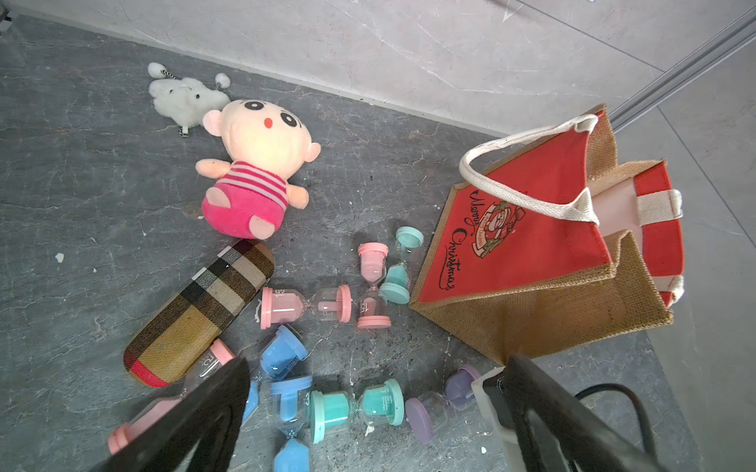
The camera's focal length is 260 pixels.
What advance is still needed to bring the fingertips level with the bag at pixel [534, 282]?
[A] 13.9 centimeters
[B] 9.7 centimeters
A
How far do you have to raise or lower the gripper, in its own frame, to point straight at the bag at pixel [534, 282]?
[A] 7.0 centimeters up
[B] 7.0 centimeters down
B
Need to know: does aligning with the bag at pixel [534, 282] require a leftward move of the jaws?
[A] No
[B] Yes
A
